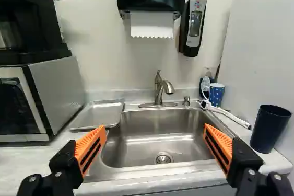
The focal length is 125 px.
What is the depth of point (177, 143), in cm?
80.1
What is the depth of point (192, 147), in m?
0.77
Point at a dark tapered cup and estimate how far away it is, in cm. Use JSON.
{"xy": [270, 128], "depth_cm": 41.6}
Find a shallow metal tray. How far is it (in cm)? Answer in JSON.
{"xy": [99, 114], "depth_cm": 72.5}
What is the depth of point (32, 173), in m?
0.39
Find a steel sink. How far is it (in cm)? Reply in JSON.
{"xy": [159, 130], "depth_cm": 83.0}
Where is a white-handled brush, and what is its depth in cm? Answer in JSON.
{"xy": [232, 117], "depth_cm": 66.6}
